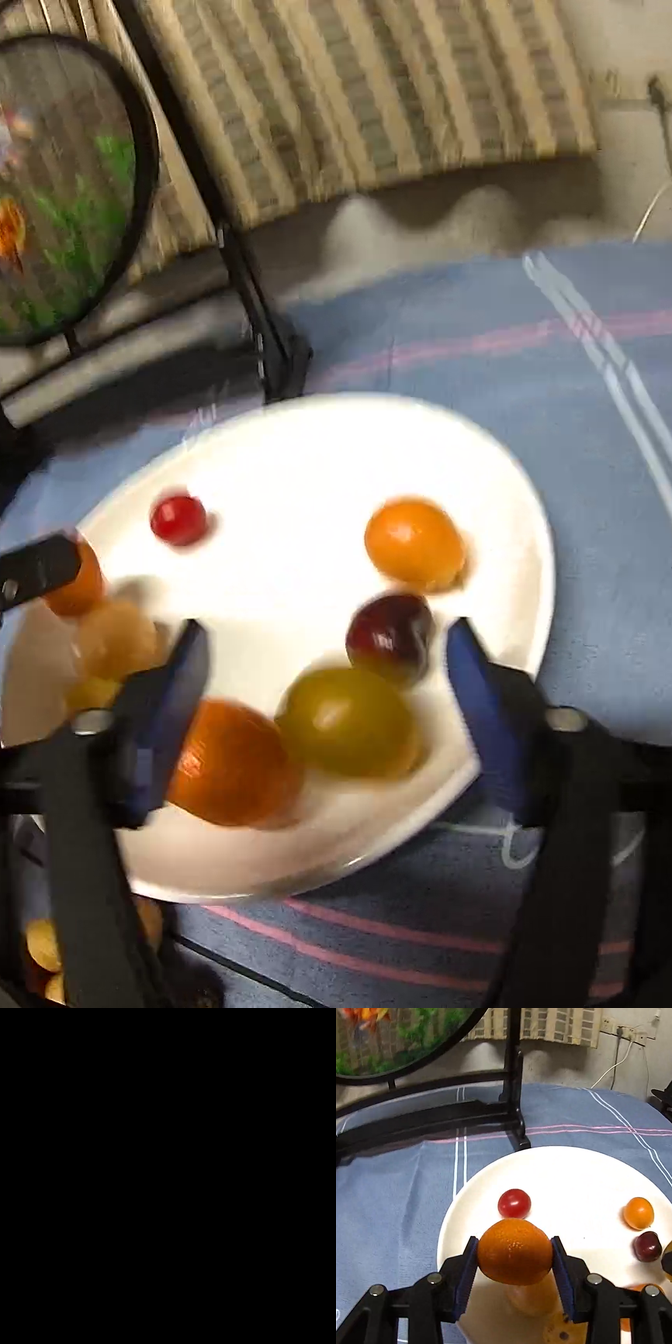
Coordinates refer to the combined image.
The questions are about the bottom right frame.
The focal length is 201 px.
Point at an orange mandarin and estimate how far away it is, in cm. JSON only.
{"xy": [513, 1243], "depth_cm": 9.9}
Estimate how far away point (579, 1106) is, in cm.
37.2
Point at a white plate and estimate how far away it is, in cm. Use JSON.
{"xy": [546, 1158], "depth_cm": 23.7}
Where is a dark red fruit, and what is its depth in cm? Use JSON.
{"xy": [647, 1245], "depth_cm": 16.0}
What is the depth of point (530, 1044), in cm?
72.3
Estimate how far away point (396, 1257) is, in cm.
16.4
